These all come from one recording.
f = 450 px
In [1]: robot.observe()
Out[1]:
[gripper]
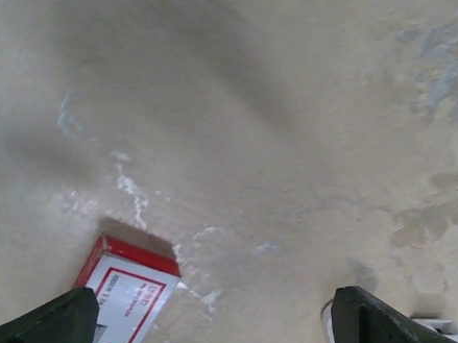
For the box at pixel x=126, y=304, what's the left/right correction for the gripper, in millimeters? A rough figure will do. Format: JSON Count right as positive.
{"right_mm": -44}
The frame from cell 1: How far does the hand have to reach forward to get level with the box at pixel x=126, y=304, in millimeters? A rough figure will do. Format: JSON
{"result_mm": 24}
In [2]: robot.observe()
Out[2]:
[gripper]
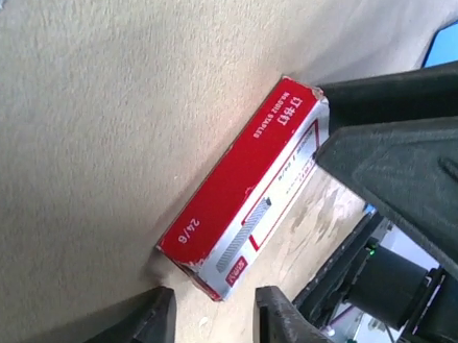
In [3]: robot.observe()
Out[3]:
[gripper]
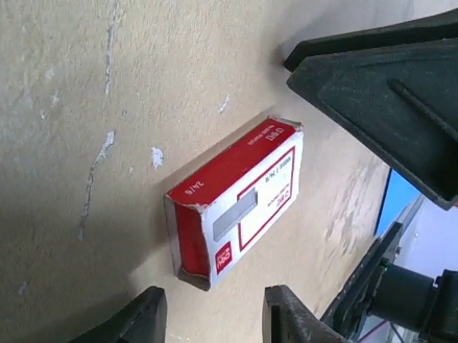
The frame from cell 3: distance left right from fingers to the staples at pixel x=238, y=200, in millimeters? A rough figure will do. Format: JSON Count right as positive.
{"right_mm": 6}
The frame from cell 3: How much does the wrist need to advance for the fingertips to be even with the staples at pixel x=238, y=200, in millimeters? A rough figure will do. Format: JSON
{"result_mm": 31}
